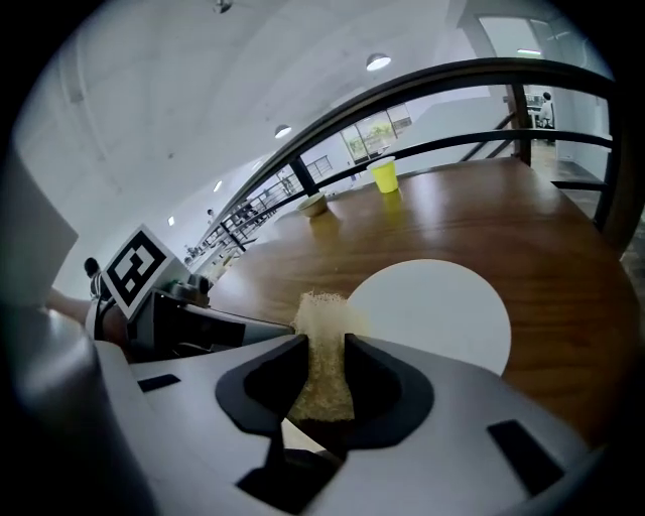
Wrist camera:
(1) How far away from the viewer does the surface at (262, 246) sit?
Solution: 23.1 in
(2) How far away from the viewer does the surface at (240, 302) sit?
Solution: 13.1 in
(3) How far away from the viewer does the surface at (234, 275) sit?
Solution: 19.9 in
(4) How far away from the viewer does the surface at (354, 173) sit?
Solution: 24.4 in
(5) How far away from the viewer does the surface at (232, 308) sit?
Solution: 13.0 in
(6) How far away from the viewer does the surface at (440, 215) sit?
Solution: 8.3 in
